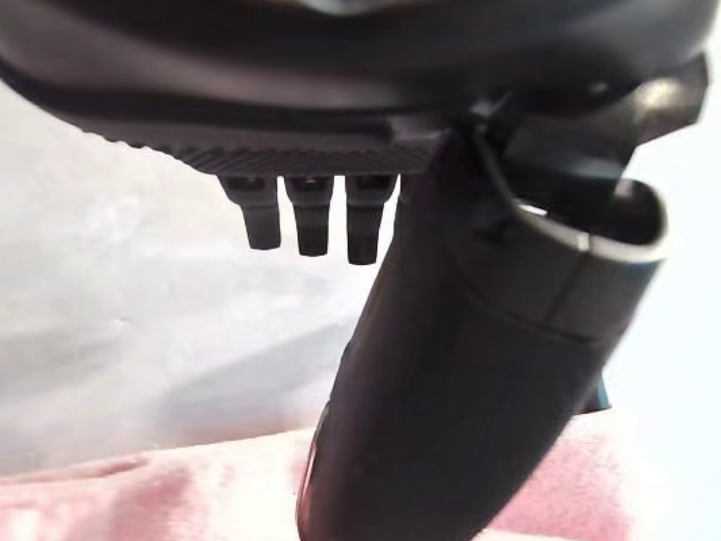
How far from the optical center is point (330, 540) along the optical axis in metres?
0.09

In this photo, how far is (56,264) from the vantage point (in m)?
0.22

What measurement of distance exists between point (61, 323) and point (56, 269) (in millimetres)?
30

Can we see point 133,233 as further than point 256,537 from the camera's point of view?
Yes

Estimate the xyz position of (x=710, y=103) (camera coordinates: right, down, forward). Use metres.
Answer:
(0.269, -0.129, 0.327)

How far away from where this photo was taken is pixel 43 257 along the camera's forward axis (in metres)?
0.22

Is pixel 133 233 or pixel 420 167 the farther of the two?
pixel 133 233

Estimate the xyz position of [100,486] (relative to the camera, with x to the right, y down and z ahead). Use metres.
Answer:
(-0.108, 0.090, 0.165)

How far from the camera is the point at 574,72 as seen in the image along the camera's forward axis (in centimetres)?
4.8

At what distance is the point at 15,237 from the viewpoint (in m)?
0.21

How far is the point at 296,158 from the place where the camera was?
76 mm

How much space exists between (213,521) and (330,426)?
0.406 feet

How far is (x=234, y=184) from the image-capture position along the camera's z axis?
11.7cm

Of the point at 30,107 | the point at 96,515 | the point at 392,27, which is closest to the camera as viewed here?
the point at 392,27

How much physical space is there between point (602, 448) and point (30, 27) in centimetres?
24.4

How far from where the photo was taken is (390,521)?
0.256 feet

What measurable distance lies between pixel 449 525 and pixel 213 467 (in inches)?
5.13

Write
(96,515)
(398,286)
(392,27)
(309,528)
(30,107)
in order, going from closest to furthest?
(392,27) < (398,286) < (309,528) < (96,515) < (30,107)

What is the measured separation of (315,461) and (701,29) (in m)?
0.10

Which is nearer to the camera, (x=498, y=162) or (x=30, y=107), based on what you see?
(x=498, y=162)

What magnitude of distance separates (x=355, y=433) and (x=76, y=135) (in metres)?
0.25

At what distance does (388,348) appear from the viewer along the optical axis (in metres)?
0.07

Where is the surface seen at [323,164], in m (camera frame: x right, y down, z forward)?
(-0.007, -0.020, 0.078)
